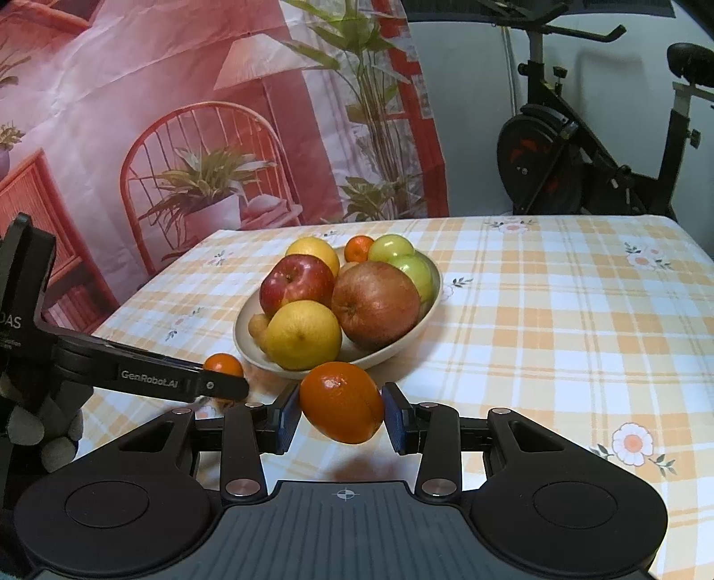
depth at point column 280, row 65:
25.2 inches
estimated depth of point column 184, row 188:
26.7 inches
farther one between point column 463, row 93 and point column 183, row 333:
point column 463, row 93
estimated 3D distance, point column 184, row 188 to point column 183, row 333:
18.4 inches
